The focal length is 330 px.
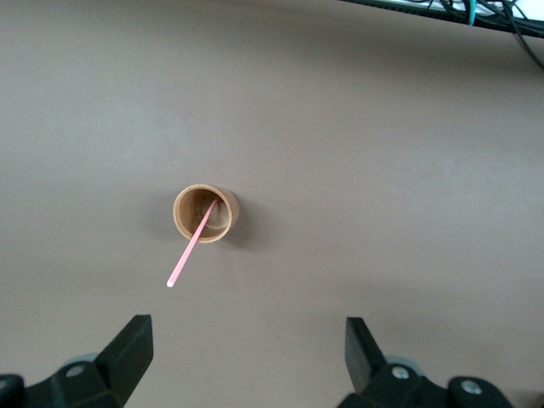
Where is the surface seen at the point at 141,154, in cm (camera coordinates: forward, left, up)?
(56.8, 23.0, 8.9)

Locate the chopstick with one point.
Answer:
(189, 252)

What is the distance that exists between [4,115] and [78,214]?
0.21m

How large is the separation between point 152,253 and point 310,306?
0.29 m

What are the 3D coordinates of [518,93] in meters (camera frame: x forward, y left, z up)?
(0.571, -0.428, 0.195)

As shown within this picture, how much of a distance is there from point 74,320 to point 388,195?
0.59 m

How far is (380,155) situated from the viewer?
57.3cm

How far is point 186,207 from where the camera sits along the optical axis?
0.50 metres

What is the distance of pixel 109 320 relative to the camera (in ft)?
1.89

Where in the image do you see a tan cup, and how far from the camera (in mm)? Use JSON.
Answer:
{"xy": [192, 210], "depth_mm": 531}

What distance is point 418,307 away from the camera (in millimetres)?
582

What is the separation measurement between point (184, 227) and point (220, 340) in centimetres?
24.4

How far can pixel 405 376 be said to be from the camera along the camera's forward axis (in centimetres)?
10.2

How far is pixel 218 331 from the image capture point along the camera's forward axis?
58.0 centimetres

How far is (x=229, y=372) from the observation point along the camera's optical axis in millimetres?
582

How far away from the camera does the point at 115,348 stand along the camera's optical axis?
12.0 cm
